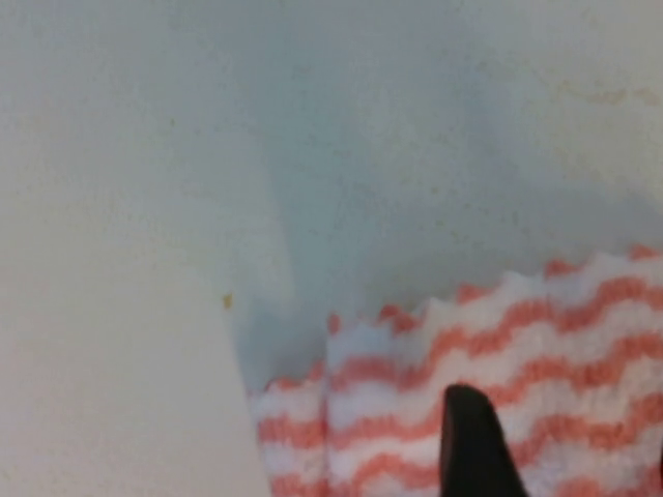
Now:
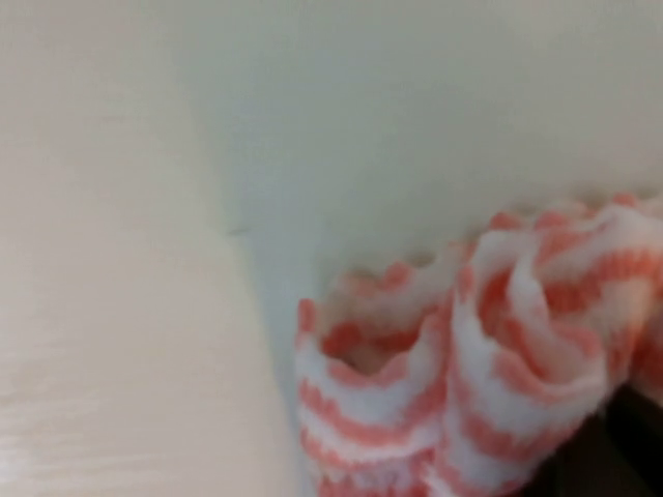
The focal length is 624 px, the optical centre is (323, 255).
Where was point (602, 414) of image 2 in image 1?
on the gripper
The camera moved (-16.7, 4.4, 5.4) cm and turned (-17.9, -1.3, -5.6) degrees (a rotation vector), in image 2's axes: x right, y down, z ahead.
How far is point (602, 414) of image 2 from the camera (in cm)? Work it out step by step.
Same point in image 1: it moves with the camera, so can't triangulate
Depth ~ 10.3 cm
